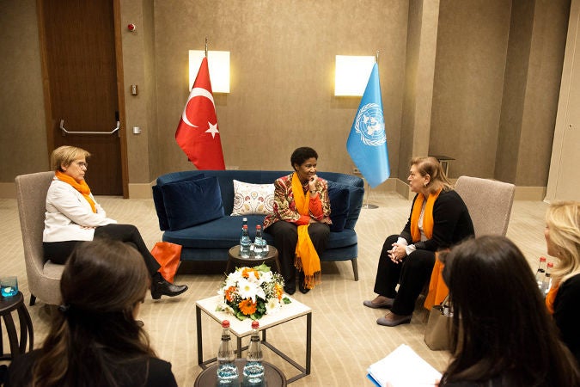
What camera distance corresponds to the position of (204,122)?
604 cm

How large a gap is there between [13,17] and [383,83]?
5557mm

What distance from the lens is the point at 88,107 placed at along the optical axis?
22.7ft

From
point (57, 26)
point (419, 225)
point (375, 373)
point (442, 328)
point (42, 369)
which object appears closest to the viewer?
point (42, 369)

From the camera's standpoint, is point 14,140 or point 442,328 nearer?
point 442,328

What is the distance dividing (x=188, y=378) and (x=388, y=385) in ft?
4.71

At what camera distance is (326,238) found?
3893 millimetres

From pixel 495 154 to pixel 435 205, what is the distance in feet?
17.8

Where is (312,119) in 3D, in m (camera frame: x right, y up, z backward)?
(0.36, 1.19, -7.60)

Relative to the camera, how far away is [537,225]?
5945 millimetres

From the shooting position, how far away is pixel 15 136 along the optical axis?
6980 mm

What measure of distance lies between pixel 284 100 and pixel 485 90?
334 centimetres

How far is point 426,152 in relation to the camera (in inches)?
285

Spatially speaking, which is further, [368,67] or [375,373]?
[368,67]

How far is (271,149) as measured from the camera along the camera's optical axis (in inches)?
301

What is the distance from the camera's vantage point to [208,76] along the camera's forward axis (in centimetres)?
616

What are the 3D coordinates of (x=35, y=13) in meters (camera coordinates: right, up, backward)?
(-3.59, 2.54, -6.62)

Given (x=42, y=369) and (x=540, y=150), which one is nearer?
(x=42, y=369)

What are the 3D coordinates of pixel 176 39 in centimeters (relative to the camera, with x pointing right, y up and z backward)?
(-174, 236, -721)

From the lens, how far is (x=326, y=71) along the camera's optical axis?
7.46 meters

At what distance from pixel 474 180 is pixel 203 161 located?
3.59m

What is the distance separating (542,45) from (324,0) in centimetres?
332

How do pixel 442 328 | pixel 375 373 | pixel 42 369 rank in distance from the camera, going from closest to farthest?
pixel 42 369
pixel 375 373
pixel 442 328
